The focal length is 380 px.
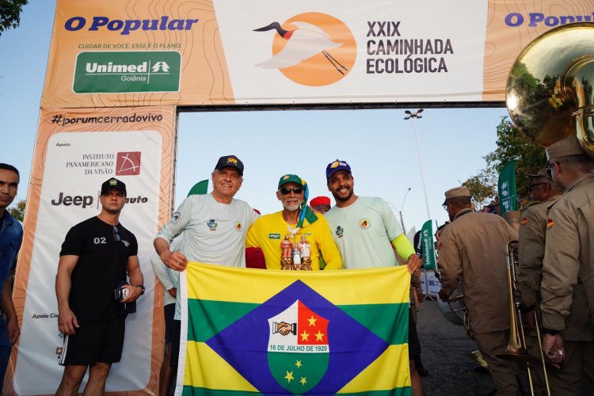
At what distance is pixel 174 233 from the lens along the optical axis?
3701mm

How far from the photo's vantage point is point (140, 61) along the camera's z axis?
5.21 meters

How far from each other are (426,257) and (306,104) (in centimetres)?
1245

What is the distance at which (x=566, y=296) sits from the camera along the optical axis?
252cm

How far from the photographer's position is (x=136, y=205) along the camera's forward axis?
4.88 m

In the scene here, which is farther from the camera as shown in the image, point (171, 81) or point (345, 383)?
point (171, 81)

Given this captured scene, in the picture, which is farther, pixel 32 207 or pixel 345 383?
pixel 32 207

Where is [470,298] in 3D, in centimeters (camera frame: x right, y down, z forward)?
(175, 102, 383)

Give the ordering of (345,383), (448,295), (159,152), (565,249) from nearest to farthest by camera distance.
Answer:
(565,249), (345,383), (448,295), (159,152)

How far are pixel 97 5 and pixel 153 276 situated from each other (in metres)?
3.94

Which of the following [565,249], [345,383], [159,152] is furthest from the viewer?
[159,152]

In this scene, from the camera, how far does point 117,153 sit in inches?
197

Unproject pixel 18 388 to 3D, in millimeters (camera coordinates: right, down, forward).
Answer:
(-3269, 2237, 4441)

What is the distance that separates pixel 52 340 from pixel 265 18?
5.02 m

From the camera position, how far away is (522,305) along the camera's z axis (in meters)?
3.25

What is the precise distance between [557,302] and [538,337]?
65 cm

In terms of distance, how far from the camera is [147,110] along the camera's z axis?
5129 millimetres

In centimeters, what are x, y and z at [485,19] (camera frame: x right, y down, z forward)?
(267, -252, 535)

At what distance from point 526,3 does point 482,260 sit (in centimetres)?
396

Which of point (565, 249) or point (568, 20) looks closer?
point (565, 249)

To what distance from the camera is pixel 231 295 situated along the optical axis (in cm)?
319

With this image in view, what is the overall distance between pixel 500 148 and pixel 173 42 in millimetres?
25378

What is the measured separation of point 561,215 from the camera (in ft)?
8.45
